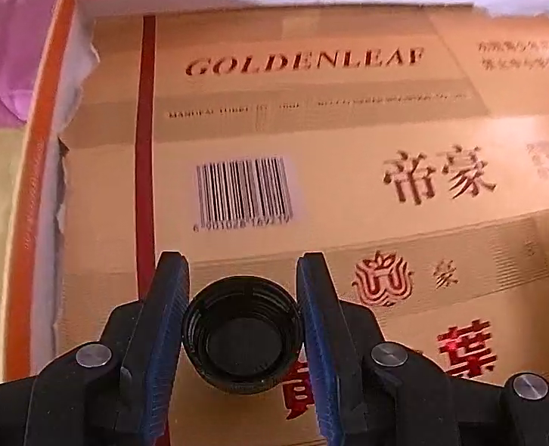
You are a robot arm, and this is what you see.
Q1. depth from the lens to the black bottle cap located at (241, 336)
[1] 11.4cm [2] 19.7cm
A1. [1] 11.4cm

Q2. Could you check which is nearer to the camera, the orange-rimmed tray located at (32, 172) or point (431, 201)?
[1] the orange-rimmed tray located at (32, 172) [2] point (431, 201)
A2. [1] the orange-rimmed tray located at (32, 172)

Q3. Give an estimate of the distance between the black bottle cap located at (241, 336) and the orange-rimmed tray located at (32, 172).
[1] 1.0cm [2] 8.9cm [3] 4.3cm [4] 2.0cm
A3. [2] 8.9cm

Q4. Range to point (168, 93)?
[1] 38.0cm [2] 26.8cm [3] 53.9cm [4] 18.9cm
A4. [4] 18.9cm

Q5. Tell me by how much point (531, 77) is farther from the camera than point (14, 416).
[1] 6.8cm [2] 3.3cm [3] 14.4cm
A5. [3] 14.4cm

